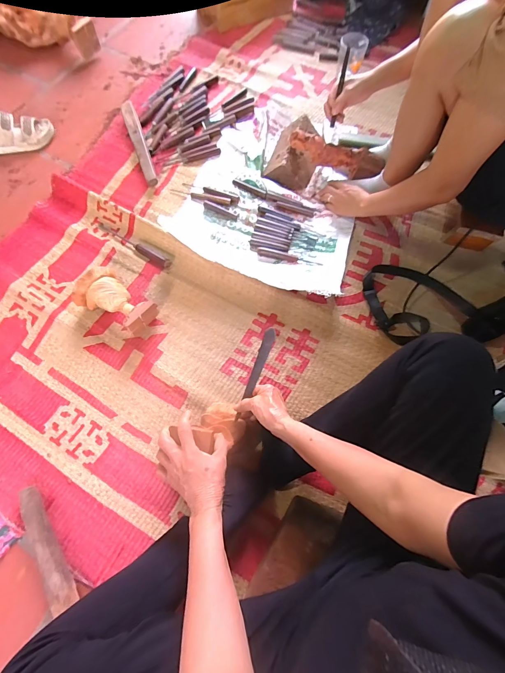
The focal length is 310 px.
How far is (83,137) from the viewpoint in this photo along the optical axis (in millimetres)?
946

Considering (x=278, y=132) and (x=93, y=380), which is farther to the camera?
(x=278, y=132)

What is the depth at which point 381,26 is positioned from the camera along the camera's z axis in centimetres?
105.8

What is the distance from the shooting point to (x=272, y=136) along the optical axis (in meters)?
0.931

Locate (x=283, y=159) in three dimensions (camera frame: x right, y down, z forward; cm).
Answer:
(8.6, -48.5, 84.8)

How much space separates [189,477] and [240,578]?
0.273 metres

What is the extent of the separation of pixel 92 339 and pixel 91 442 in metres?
0.237

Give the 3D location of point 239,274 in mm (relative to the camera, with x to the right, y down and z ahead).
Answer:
(-33, -154, 771)

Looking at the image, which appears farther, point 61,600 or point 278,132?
point 278,132

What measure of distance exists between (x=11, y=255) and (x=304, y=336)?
0.786 metres

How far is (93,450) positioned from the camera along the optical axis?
0.657 metres

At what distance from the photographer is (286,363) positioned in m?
0.732

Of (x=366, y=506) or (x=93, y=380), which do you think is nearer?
(x=366, y=506)

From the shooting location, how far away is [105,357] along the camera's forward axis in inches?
28.71

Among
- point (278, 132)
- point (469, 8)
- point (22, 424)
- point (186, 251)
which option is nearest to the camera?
point (469, 8)

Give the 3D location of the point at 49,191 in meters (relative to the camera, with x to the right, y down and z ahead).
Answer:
(-0.577, -0.413, 0.883)

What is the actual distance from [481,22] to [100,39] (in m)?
1.222

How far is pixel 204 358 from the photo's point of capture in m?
0.735

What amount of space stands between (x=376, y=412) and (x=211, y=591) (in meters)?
0.323

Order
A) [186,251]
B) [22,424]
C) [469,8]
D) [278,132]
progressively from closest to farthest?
1. [469,8]
2. [22,424]
3. [186,251]
4. [278,132]

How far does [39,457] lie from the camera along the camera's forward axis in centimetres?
64.8

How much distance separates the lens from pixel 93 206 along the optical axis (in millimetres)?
848

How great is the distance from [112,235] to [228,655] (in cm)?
87.1
